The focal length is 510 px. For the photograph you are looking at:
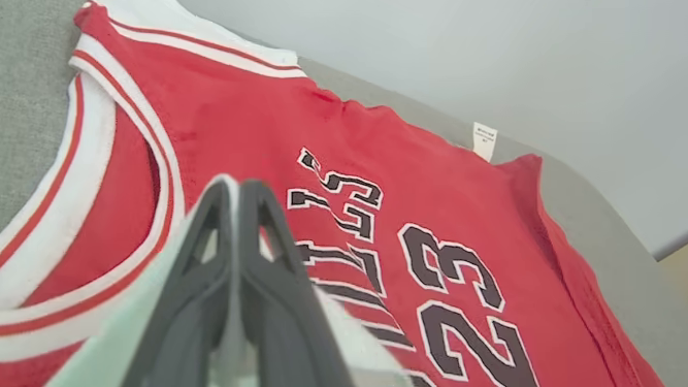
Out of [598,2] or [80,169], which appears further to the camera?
[598,2]

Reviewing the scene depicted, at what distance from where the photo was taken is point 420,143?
415mm

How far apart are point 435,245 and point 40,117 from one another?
0.778 ft

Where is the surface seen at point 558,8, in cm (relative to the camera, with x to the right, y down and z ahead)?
(26.9, -23.7, 71.0)

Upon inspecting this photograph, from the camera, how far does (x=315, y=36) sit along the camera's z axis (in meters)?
0.607

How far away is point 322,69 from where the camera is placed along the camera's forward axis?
476mm

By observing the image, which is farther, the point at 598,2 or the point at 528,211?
the point at 598,2

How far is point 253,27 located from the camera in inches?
22.31

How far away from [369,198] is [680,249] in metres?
1.332

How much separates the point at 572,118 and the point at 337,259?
73.9cm

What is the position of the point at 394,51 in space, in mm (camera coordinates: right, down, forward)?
(62, -181, 666)

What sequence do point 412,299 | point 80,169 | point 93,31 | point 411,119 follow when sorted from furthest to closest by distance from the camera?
point 411,119, point 412,299, point 93,31, point 80,169

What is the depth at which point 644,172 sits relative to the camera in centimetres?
108.7

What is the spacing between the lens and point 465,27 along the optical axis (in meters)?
0.677

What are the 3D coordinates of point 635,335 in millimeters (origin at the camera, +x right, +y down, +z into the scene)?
(232, 115, 464)

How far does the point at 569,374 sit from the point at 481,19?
47.3 cm

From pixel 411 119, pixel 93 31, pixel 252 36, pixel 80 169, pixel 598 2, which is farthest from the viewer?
pixel 598 2

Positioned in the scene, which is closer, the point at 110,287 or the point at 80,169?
the point at 110,287

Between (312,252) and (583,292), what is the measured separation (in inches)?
9.77

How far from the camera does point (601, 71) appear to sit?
0.830 m

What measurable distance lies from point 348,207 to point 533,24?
0.533 metres

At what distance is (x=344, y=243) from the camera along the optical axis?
272 millimetres

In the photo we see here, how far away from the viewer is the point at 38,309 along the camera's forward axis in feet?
0.483
